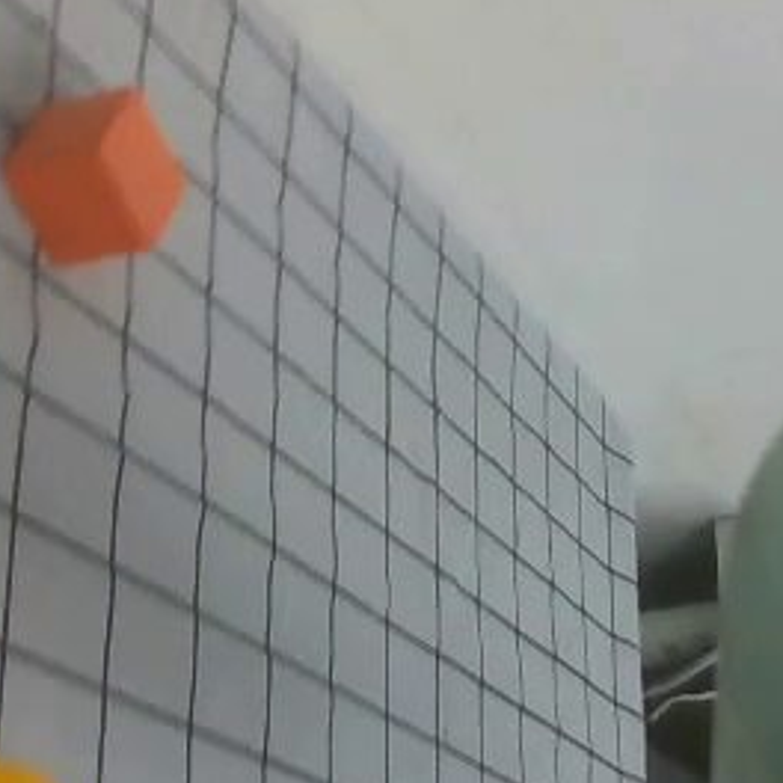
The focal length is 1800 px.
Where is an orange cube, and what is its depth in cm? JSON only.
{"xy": [90, 170], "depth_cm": 43.0}
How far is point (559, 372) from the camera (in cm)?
78.4
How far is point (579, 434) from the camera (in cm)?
80.5
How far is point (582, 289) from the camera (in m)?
0.725
